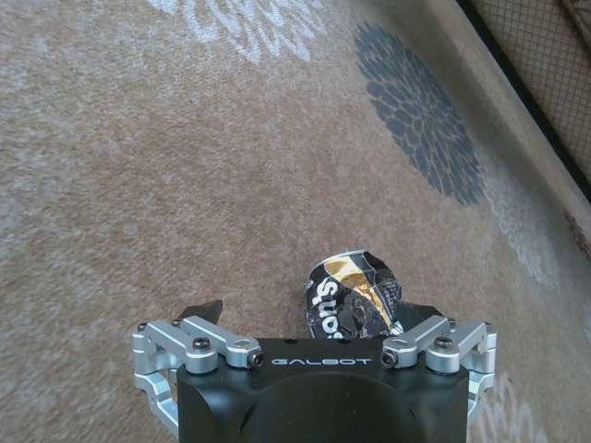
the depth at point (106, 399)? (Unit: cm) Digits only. 17.2
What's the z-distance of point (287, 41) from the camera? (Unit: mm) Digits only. 426
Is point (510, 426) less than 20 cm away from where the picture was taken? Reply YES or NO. NO
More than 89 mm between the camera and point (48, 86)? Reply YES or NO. YES
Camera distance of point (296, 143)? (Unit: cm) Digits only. 35.9
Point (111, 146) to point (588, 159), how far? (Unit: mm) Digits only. 1886
